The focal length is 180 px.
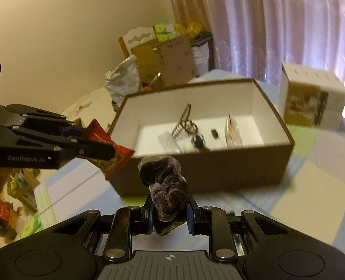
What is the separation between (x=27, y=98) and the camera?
1250 millimetres

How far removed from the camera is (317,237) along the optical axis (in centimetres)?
22.2

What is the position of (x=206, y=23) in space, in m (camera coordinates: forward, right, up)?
(1.535, 0.329, 1.129)

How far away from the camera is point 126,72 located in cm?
122.7

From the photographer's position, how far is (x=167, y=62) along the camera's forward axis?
1.272 metres

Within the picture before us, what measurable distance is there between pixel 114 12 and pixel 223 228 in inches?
75.64

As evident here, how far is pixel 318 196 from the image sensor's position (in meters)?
0.279

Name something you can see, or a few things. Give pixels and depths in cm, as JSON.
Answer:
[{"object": "purple velvet scrunchie", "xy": [168, 182], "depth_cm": 10.8}]

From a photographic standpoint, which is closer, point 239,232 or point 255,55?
point 239,232

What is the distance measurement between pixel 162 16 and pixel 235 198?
204.0cm

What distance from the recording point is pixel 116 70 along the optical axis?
1.179 metres

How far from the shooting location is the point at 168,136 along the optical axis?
42.6 cm

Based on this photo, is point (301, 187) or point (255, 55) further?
point (255, 55)

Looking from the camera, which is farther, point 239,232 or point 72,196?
point 72,196

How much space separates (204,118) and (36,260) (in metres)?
0.518

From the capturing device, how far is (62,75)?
139.9cm

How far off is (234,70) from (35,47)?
70.42 inches

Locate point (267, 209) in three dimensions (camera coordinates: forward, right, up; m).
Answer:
(0.296, 0.177, -0.125)
